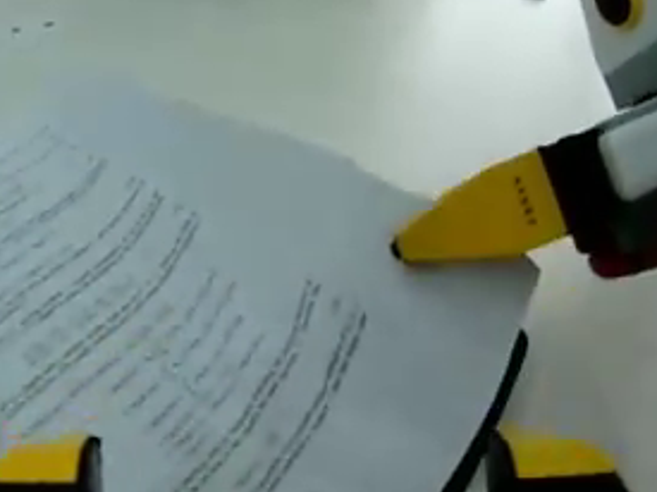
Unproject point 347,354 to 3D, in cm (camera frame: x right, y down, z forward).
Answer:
(0.8, 4.2, 19.2)

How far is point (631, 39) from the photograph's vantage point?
16.1cm

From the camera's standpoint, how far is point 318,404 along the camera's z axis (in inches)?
6.92

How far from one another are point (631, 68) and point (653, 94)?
1.4 centimetres

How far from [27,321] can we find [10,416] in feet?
0.142

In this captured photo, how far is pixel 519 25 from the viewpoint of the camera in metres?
0.562

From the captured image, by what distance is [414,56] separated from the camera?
42.6 centimetres

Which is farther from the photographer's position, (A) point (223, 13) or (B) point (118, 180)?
(A) point (223, 13)

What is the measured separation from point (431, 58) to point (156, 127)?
0.264 meters

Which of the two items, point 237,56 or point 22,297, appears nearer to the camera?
point 22,297

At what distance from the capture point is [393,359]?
0.631 ft

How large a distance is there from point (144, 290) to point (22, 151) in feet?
0.437

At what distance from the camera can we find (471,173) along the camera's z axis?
0.311m

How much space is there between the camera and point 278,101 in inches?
13.20

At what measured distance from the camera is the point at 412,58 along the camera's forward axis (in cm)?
42.2

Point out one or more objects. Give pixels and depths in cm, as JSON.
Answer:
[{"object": "printed page", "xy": [146, 330], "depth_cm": 18.6}]

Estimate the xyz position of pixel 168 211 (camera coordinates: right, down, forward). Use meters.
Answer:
(-0.077, -0.016, 0.234)

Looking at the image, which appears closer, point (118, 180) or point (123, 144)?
point (118, 180)
